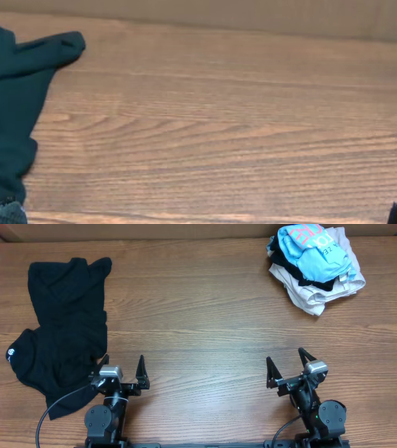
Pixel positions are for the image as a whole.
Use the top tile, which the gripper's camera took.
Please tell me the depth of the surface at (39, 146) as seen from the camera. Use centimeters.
Approx. 35.3 centimeters

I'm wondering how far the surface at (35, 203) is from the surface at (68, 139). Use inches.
Approx. 3.0 inches

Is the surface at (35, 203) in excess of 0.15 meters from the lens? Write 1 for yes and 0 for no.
1

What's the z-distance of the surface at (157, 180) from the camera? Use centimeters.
Approx. 33.5 centimeters

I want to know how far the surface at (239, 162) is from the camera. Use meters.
Approx. 0.364 meters

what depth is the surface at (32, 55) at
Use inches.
Approx. 17.8 inches

